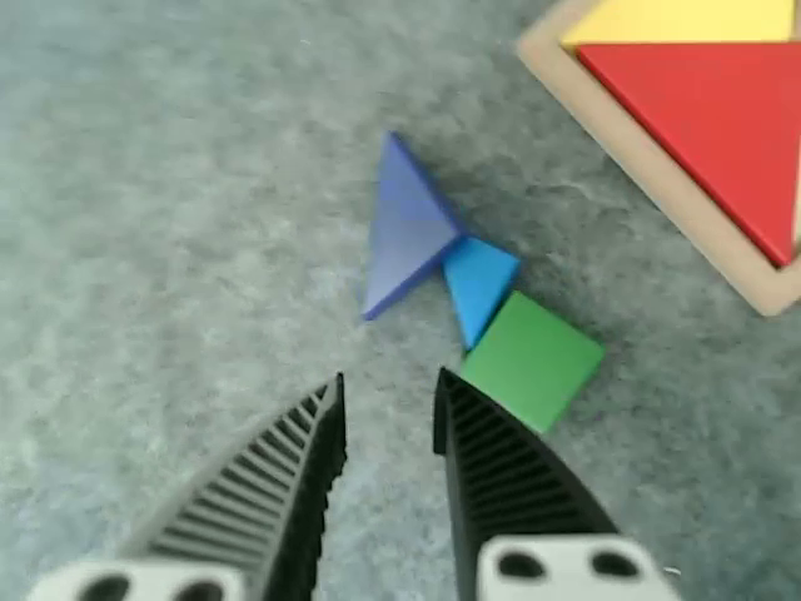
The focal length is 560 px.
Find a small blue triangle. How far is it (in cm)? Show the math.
Position in the image: (478, 282)
Opposite edges: (443, 272), (497, 308)
Apparent size = sqrt((497 - 443)**2 + (308 - 272)**2) = 65 px
Actual size ~ 2.3 cm
Depth = focal length * actual size / apparent size = 560 * 2.3 / 65 = 19.8 cm
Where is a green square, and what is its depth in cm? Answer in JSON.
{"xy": [532, 361], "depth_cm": 18.7}
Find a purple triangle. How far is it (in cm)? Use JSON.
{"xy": [407, 231], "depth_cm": 19.6}
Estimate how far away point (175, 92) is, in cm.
23.4
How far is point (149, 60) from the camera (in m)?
0.238
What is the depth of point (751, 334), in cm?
18.1
